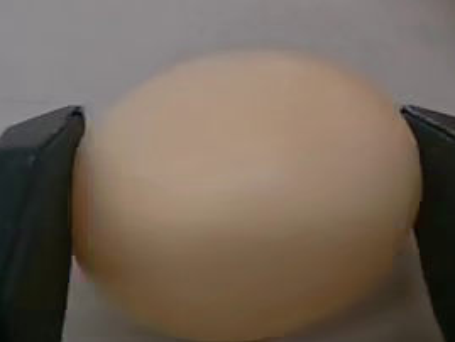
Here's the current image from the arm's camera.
The true width of the loose egg at 244,192 is 46 millimeters.
The loose egg at 244,192 appears at a camera distance of 80 millimeters.
